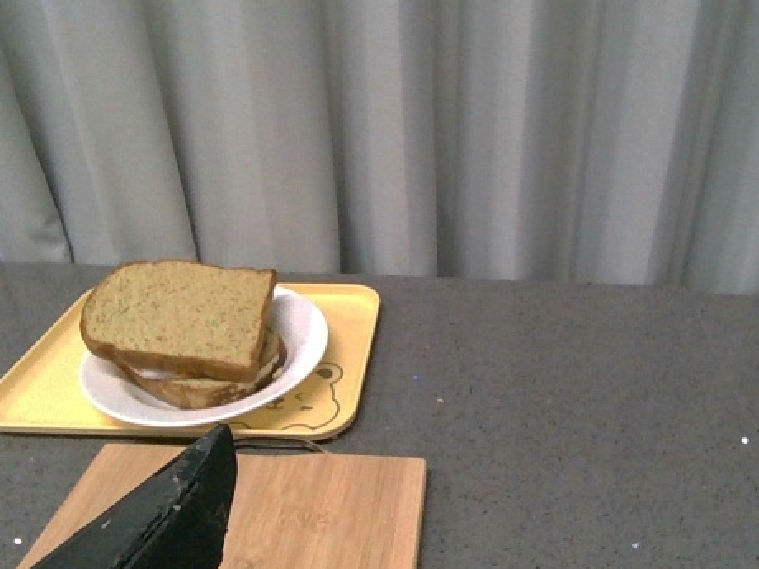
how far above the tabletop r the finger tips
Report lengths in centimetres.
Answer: 27.8cm
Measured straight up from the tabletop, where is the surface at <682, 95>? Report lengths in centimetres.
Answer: 20.2cm
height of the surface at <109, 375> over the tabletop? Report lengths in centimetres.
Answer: 3.4cm
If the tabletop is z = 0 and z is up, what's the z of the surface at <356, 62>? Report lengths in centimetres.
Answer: 22.5cm
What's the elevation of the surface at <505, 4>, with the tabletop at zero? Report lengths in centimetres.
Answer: 27.8cm
